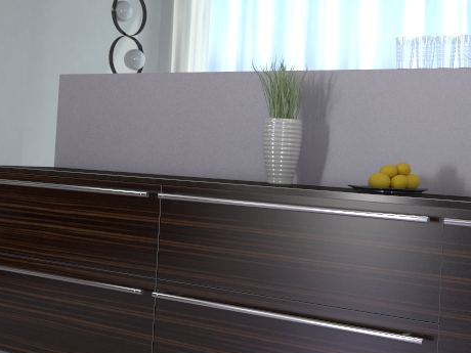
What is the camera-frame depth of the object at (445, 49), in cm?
326.3
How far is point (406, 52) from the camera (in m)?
3.323
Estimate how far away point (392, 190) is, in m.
3.061
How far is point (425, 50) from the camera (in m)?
3.275
